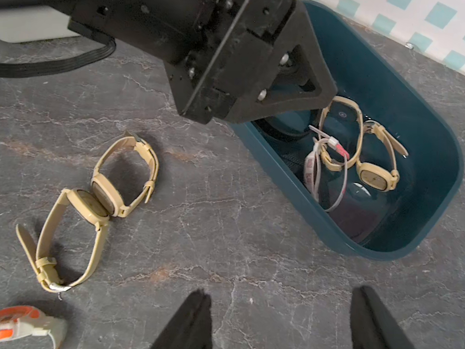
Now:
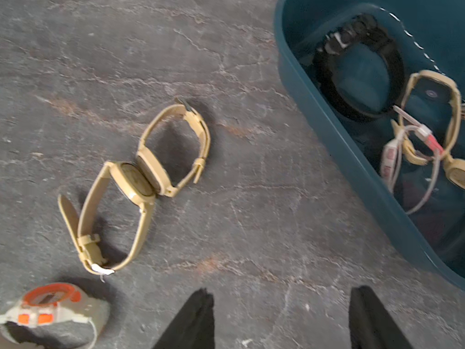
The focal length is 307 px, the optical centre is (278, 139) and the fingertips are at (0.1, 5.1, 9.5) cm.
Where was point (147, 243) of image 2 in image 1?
[102, 262]
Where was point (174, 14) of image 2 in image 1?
[123, 62]
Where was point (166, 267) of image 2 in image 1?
[121, 281]
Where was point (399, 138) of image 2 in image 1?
[316, 150]
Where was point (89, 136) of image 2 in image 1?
[44, 172]
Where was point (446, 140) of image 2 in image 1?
[356, 149]
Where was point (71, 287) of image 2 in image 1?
[29, 307]
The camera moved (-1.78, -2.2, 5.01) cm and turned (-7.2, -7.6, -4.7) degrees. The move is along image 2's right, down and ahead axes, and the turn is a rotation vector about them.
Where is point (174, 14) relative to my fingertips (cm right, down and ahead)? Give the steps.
In image 1: (123, 62)
Lens distortion: small
Corrected for the turn = (123, 62) rotated by (7.2, 7.6, 4.7) degrees = (174, 14)
Disparity in x = 174 - 174 = 0 px, too small to triangulate
Depth ≈ 28.4 cm
Right of the camera ≈ -9.6 cm
Down from the camera ≈ -10.7 cm
Offset = (right, down, depth) - fingertips = (-9.6, -10.7, 28.4) - (0.1, 5.1, 9.5) = (-9.7, -15.8, 18.9) cm
If I closed now, would that point be between the fingertips? no
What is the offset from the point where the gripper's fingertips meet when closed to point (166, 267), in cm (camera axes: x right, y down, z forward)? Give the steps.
In image 1: (121, 281)
Lens distortion: small
Corrected for the turn = (121, 281) rotated by (7.2, 7.6, 4.7) degrees = (167, 220)
Disparity in y = 220 - 267 = -47 px
Pixels from centre = 220 - 139 = 81 px
Depth = (focal length · move down - pixels from centre · move ahead) / disparity = (307 · (-2.2) - 81 · 5.01) / (-47) = (-675.4 - 405.81) / (-47) = -1081.21 / (-47) = 23.0 cm
Right of the camera ≈ -8.4 cm
Down from the camera ≈ 9.0 cm
Offset = (right, down, depth) - fingertips = (-8.4, 9.0, 23.0) - (0.1, 5.1, 9.5) = (-8.5, 3.9, 13.5) cm
If I closed now, would that point be between the fingertips? no
